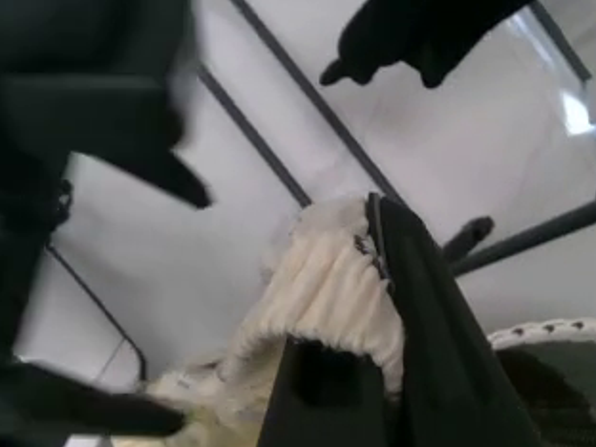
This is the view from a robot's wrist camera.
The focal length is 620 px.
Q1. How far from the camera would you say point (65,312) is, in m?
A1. The camera is 0.615 metres from point (65,312).

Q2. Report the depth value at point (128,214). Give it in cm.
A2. Depth: 92.0 centimetres.

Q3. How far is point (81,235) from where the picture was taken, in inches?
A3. Approximately 34.9 inches.

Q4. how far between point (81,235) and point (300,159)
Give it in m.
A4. Somewhere around 0.371 metres.

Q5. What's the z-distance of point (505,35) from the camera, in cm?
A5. Roughly 129.0 centimetres.

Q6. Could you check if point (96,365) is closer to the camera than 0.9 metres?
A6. yes

